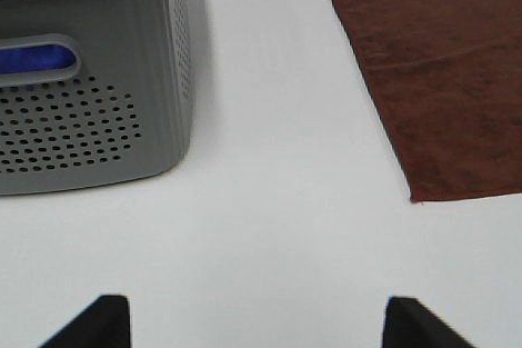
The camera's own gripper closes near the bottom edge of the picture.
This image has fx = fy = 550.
Q1. fingertips to the basket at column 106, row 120, forward component along the approach axis only?
A) 23 inches B) 12 inches C) 6 inches
A1. B) 12 inches

Q2. left or right of the jaws: the basket
A) right B) left
A2. B) left

